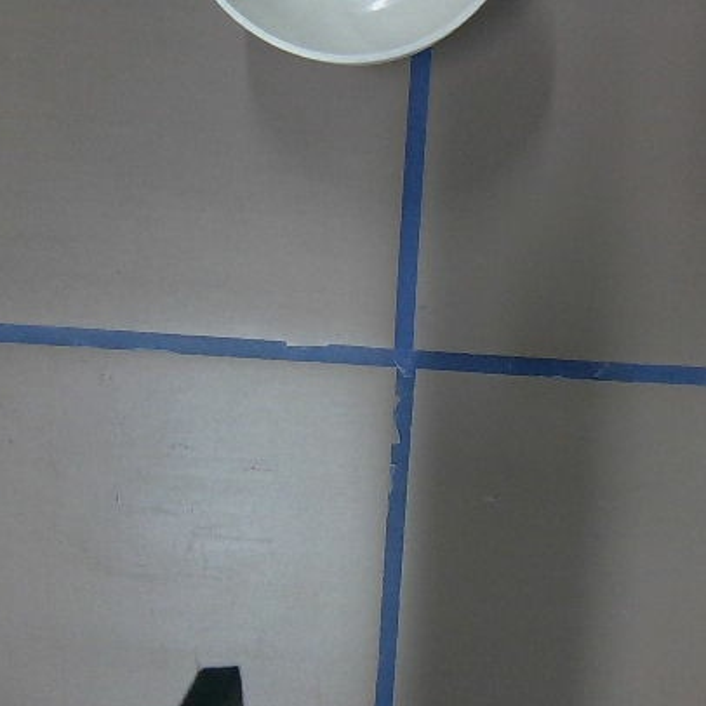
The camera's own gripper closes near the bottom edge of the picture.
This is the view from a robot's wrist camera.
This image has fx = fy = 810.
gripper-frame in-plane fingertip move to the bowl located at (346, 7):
5.1 cm left; 21.6 cm up
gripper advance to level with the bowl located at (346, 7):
25.6 cm
